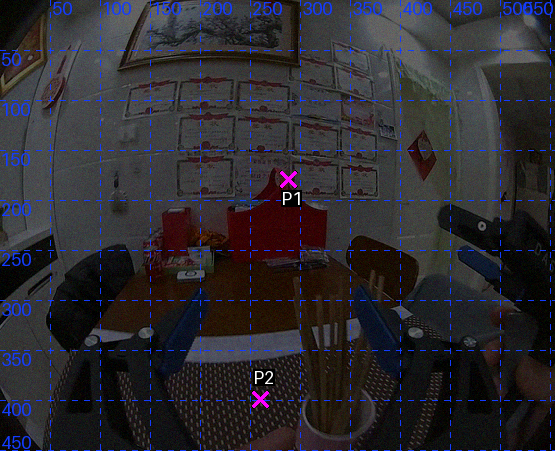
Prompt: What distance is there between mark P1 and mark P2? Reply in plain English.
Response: Approximately 920 mm.

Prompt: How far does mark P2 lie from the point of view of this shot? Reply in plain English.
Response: Its depth is about 266 mm.

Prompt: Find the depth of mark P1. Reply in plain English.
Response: Close to 1018 mm.

